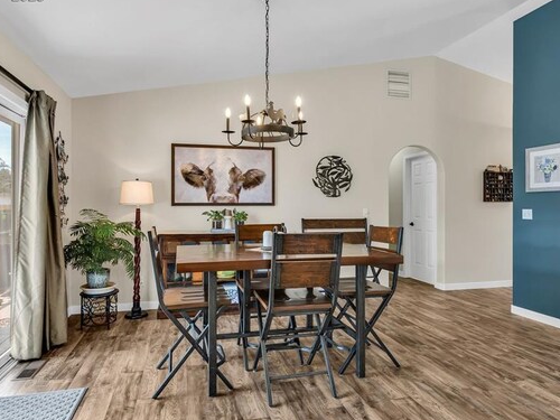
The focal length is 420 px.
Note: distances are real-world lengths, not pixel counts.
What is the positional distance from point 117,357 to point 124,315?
137cm

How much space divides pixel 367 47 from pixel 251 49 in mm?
1488

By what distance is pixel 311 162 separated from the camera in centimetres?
533

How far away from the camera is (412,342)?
11.7 ft

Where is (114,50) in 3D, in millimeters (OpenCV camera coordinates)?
(-1362, -1315, 3463)

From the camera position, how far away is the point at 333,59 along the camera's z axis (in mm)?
4987

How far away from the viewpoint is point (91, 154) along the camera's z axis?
4.70 m

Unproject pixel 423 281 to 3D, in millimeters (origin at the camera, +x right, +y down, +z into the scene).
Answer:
(2231, 1108, 6369)

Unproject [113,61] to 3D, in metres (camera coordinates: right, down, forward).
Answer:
(-1.46, -1.31, 3.68)

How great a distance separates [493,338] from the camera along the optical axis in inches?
143

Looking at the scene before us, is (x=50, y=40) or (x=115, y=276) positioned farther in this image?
(x=115, y=276)

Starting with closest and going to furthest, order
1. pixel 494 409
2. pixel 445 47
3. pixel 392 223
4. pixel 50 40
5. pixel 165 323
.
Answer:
pixel 494 409
pixel 50 40
pixel 165 323
pixel 445 47
pixel 392 223

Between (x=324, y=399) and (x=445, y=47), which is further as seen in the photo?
(x=445, y=47)

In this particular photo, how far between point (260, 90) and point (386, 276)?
305 cm

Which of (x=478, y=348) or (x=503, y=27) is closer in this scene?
(x=478, y=348)

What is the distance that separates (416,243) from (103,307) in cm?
458

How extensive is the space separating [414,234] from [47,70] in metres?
5.36

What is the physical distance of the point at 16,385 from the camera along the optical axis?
280 centimetres

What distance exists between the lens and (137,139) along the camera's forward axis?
15.8 ft

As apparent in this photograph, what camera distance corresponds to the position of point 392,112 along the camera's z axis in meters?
5.61

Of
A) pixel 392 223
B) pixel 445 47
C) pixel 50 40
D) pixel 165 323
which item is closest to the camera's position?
pixel 50 40

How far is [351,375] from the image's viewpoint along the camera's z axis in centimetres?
285

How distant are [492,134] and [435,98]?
108 centimetres
